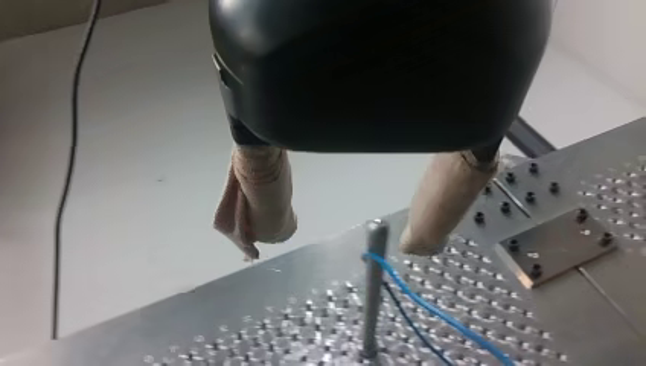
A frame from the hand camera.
Question: In terms of depth, which comes first from the camera: point (601, 292) or point (186, 189)?
Answer: point (601, 292)

Question: From where the camera stands, is point (227, 339) or point (95, 157) closer?
Answer: point (227, 339)

Question: Please determine how far apart point (601, 292) and point (570, 133) are.
Answer: 1.35 m

